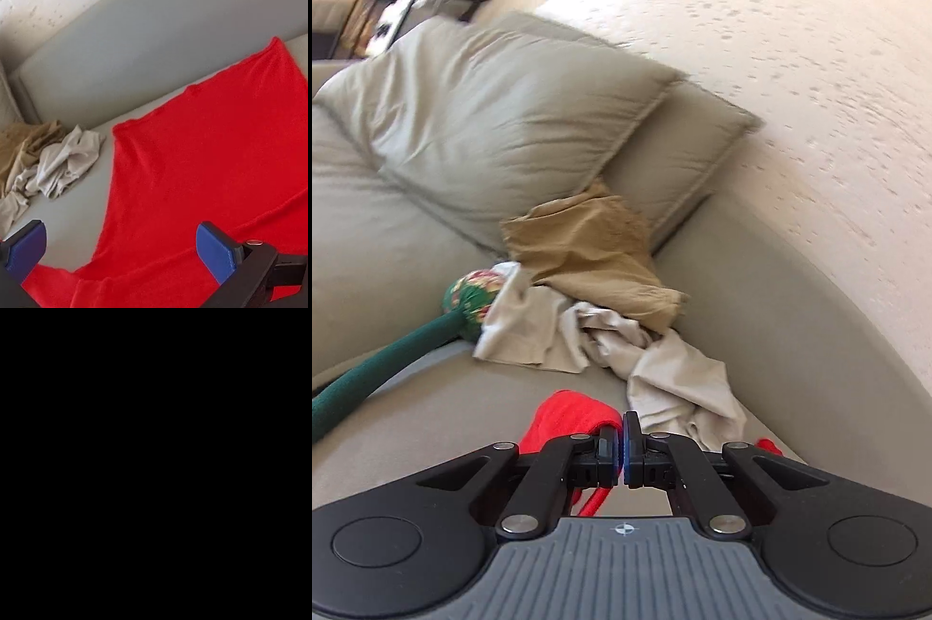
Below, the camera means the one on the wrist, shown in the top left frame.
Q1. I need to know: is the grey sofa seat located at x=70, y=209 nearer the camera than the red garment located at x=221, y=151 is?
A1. Nope

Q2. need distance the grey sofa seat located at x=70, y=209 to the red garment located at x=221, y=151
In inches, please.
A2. ~12.3 inches

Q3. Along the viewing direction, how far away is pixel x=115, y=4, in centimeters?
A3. ~67.1 centimeters

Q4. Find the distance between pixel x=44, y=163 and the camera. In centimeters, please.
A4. ~70.3 centimeters

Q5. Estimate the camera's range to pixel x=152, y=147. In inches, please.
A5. ~22.3 inches

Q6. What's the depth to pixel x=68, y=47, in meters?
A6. ~0.777 meters

